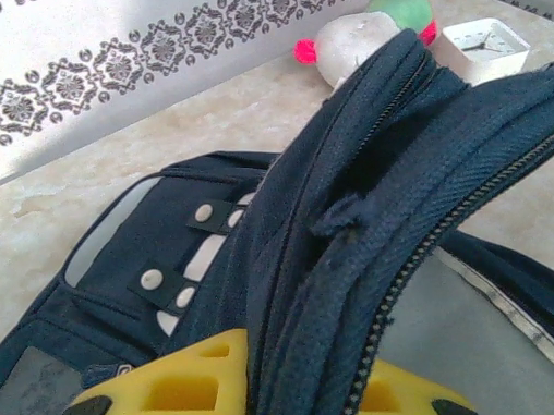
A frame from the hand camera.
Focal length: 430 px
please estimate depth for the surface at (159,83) Looks like 542 millimeters.
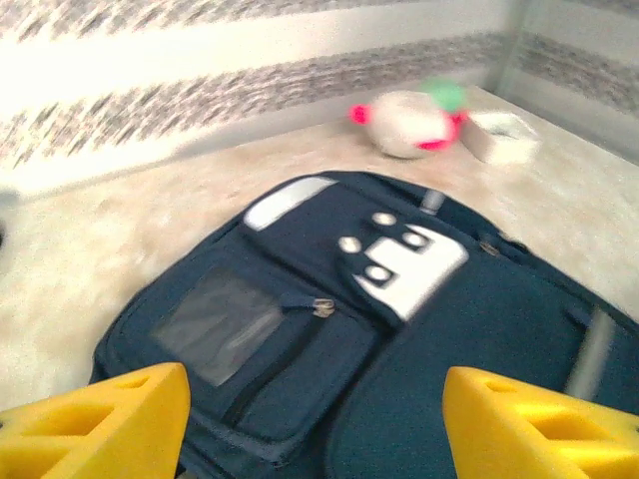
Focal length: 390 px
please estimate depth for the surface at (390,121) Looks like 550 millimeters.
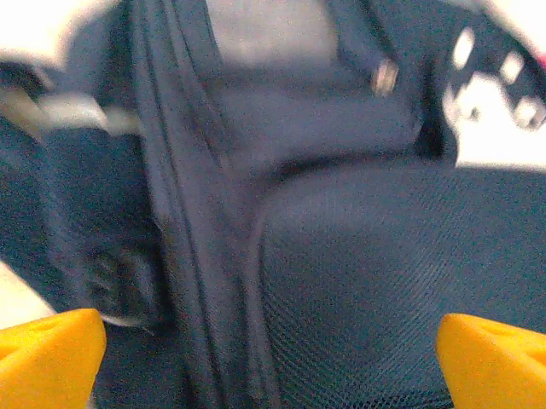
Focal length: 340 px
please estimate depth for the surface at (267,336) Looks like 115 millimeters.
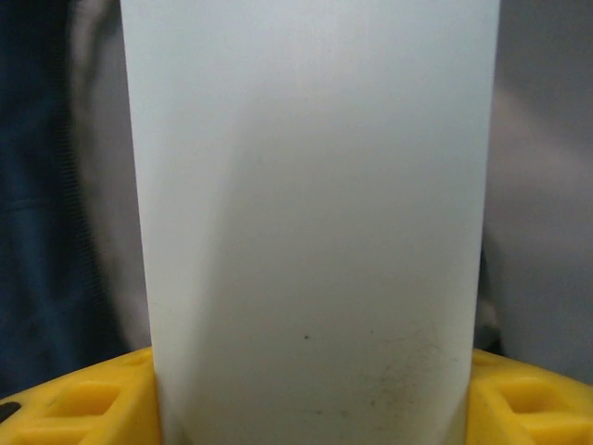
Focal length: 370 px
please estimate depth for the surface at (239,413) Looks like 68 millimeters.
